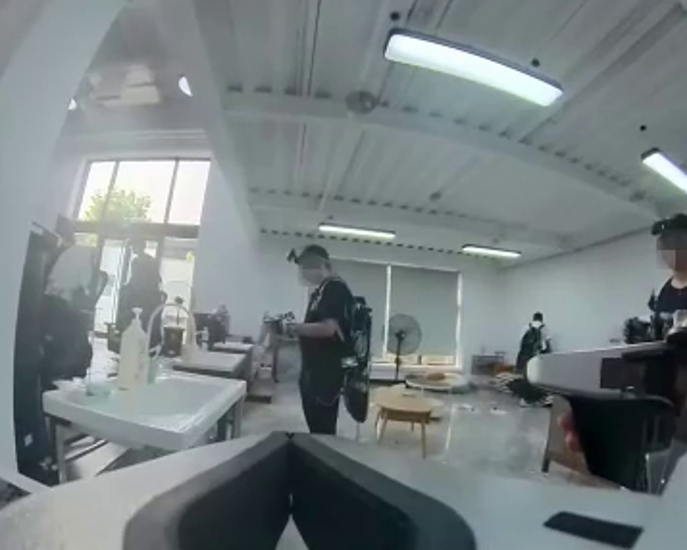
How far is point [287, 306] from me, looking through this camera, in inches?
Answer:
190.4 inches
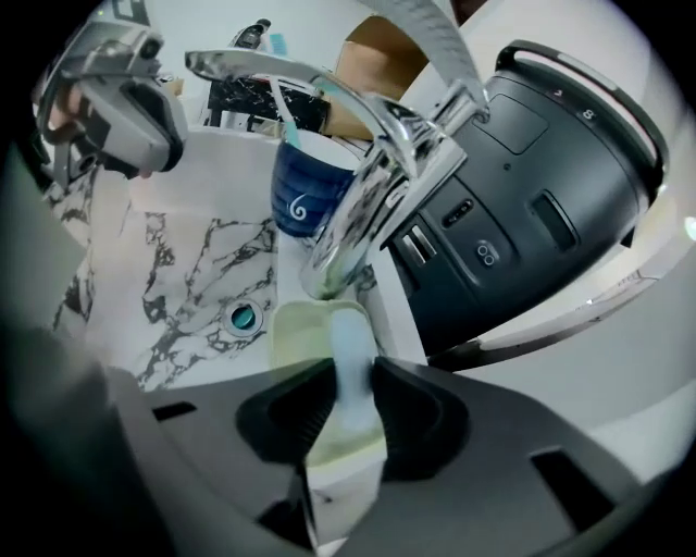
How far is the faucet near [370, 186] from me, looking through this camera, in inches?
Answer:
3.3 inches
